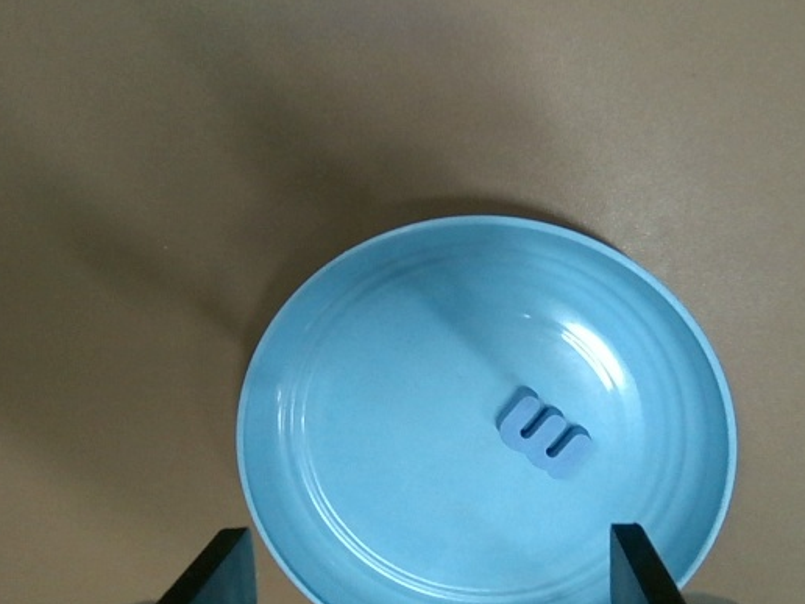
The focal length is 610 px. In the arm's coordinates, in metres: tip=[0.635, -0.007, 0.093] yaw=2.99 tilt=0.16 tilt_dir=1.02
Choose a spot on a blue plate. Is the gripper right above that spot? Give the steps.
Blue plate: at (481, 389)
Spot straight below the gripper: (457, 401)
Error right in the picture ≈ 0.010 m
Error up in the picture ≈ 0.006 m
Picture right, in the arm's axes = (cos(yaw), sin(yaw)) = (cos(2.99), sin(2.99)) = (-0.989, 0.151)
Picture up, in the arm's axes = (-sin(yaw), cos(yaw)) = (-0.151, -0.989)
Move = error right × picture right + error up × picture up = 0.010 × (-0.989, 0.151) + 0.006 × (-0.151, -0.989) = (-0.011, -0.004) m
New position = tip + move = (0.635, -0.007) + (-0.011, -0.004) = (0.624, -0.011) m
Length of the move = √((-0.011)² + (-0.004)²) = 0.012 m
Lined up (within 0.02 m)? 0.012 < 0.02, so yes
